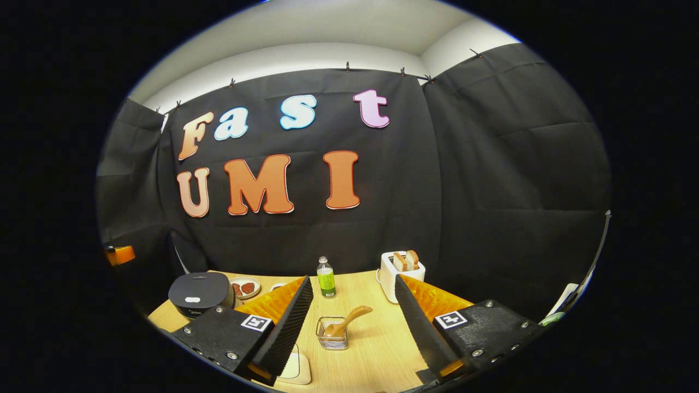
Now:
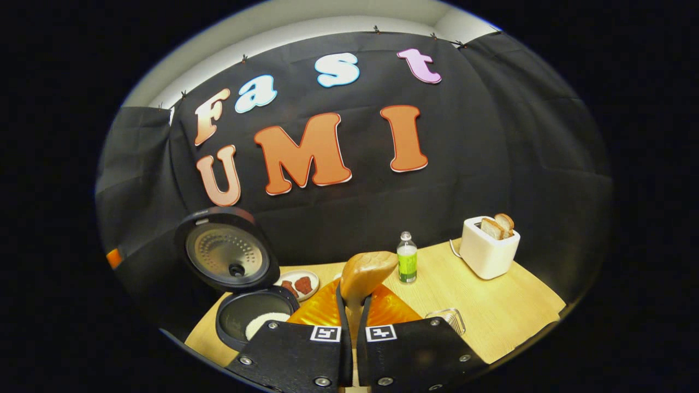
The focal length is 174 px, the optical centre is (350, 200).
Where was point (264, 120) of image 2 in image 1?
[234, 151]
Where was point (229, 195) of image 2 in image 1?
[199, 208]
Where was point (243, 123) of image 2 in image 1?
[218, 150]
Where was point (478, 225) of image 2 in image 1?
[391, 258]
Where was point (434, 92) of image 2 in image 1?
[379, 136]
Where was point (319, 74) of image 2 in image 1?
[282, 115]
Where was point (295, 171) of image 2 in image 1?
[251, 199]
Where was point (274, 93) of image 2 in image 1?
[245, 127]
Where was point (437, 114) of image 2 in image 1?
[376, 158]
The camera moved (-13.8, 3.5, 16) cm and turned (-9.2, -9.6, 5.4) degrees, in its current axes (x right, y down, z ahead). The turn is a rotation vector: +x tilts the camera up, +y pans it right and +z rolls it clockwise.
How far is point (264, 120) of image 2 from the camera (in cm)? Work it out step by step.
Same point in image 1: (234, 151)
Lens distortion: too large to triangulate
Depth by eye ≈ 59.8 cm
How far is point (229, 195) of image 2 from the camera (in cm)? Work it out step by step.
Same point in image 1: (199, 208)
Lens distortion: too large to triangulate
Depth by eye ≈ 69.1 cm
